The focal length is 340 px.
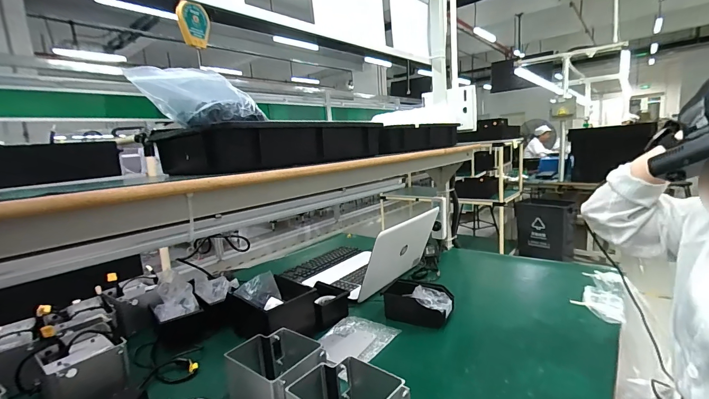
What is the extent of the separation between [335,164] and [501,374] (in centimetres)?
52.5

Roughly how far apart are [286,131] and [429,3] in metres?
0.979

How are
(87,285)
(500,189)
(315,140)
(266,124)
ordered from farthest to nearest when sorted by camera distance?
(500,189)
(87,285)
(315,140)
(266,124)

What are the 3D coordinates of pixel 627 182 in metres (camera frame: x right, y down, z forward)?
(0.549, -0.034, 0.692)

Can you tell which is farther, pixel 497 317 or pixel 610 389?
pixel 497 317

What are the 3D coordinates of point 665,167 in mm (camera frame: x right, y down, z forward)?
(421, -43, 464)

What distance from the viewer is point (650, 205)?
2.235 feet

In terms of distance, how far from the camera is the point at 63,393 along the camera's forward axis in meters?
0.612

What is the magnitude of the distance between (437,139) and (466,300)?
20.04 inches

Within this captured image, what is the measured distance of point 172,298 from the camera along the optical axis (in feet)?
2.981

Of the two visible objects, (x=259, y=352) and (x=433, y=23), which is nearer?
(x=259, y=352)

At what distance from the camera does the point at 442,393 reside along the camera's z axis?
0.638 meters

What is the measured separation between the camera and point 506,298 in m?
0.980

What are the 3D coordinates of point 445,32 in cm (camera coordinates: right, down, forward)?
(34.8, -63.9, 131.1)

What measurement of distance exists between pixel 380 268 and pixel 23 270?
77.8 cm

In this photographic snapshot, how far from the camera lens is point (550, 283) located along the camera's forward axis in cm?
104.2

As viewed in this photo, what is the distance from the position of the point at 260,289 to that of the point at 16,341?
1.642 ft

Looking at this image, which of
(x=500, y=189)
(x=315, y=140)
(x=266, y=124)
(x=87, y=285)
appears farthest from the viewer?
(x=500, y=189)

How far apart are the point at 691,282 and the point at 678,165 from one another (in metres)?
0.288

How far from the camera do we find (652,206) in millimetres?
685

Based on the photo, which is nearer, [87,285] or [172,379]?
[172,379]

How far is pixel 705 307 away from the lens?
1.820 ft

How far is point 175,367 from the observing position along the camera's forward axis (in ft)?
2.502
